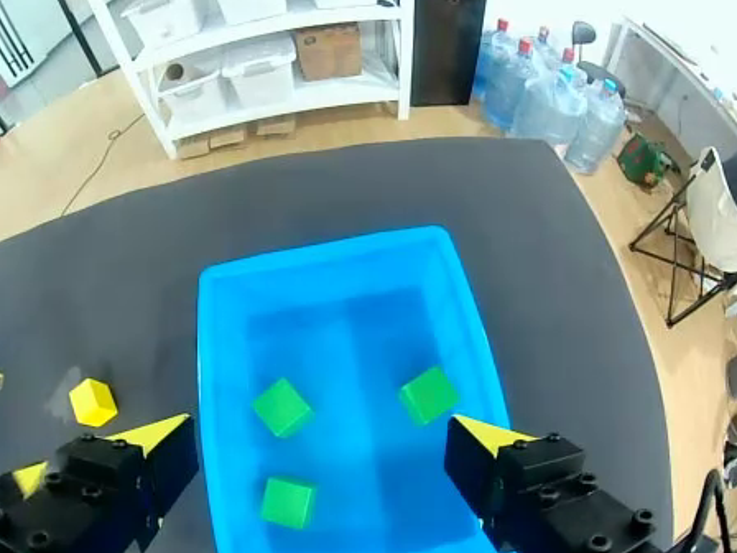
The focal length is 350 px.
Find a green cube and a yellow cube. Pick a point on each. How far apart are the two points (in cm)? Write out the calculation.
Green cube: at (280, 405), depth: about 21.8 cm
Yellow cube: at (94, 405), depth: about 23.2 cm
Offset in the image plane: about 16.8 cm
Depth offset = 23.2 - 21.8 = 1.4 cm
Total distance = sqrt(offset in the image plane^2 + depth offset^2) = sqrt(16.8^2 + 1.4^2) = 16.9 cm
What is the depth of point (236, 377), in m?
0.237
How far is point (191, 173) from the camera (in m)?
1.406
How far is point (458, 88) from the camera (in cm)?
132.6
